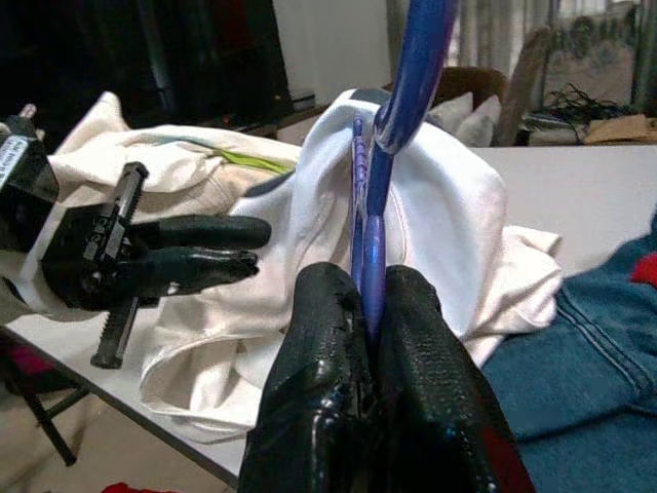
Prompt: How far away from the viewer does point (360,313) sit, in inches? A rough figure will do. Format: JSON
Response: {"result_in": 3}

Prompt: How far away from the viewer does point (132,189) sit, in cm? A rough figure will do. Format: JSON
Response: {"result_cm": 25}

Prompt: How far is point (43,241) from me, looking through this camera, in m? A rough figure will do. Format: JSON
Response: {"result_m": 0.22}

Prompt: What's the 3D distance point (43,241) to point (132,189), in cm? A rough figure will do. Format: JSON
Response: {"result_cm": 6}

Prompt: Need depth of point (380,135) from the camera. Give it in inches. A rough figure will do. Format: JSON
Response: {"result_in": 3}

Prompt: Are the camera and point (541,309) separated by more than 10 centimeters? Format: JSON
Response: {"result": true}

